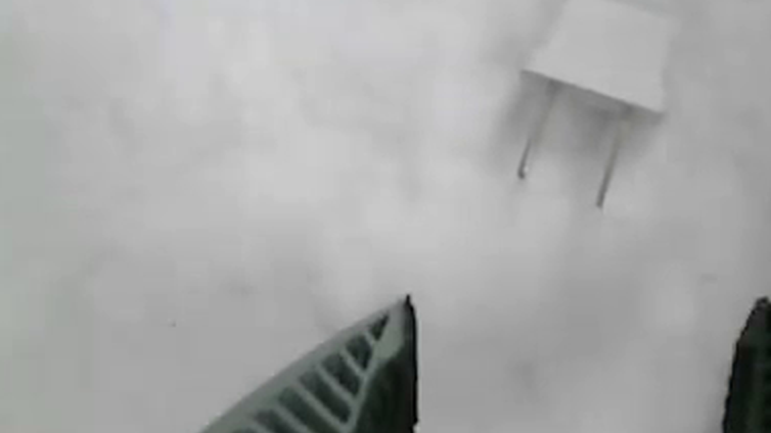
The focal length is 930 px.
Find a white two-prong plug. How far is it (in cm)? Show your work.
Position in the image: (604, 50)
Edges: (564, 4), (665, 63)
Size in the image = √((665 - 564)² + (63 - 4)²) = 117 px
Physical size ≈ 1.6 cm
Depth = focal length × physical size / size in the image = 930 × 1.6 / 117 = 12.7 cm
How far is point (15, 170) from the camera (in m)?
0.15
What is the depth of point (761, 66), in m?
0.13
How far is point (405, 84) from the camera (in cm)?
14.2
